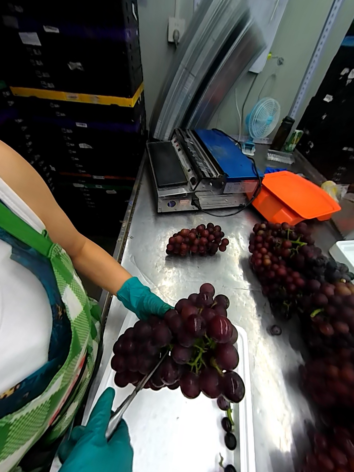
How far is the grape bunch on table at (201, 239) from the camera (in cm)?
64.6
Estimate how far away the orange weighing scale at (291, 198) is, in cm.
80.5
